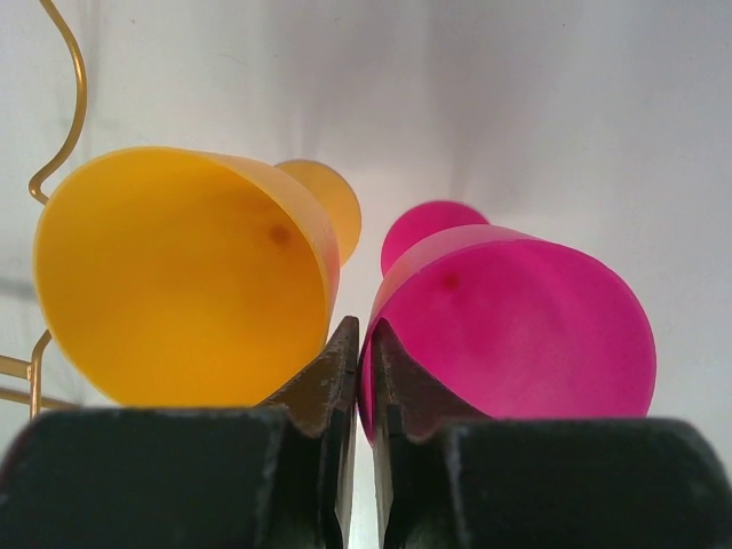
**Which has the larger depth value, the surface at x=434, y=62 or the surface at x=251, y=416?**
The surface at x=434, y=62

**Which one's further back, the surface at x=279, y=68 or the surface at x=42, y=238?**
The surface at x=279, y=68

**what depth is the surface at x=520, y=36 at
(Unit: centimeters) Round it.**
Roughly 25 cm

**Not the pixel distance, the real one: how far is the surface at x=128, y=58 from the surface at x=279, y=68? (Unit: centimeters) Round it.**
Roughly 9 cm

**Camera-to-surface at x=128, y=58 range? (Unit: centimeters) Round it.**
Roughly 26 cm

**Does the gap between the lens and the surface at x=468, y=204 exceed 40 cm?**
No

